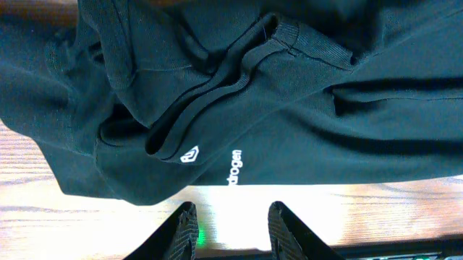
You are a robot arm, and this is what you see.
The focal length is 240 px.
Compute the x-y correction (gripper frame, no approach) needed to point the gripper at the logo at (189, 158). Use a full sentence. To center the logo at (189, 158) on the tool axis, the gripper moves 0.037 m left and 0.039 m down.
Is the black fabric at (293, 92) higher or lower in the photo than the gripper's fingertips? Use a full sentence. In the photo, the black fabric at (293, 92) appears higher than the gripper's fingertips.
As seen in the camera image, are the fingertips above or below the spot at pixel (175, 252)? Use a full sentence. The fingertips appear above the spot at pixel (175, 252) in the camera image.
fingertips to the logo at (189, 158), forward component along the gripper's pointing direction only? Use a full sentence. The gripper's remaining advance to be level with the logo at (189, 158) is 0.100 m.
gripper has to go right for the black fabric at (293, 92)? Yes
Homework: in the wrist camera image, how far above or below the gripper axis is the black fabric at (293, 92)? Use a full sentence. In the wrist camera image, the vertical offset of the black fabric at (293, 92) from the gripper's pointing line is 0.018 m up.
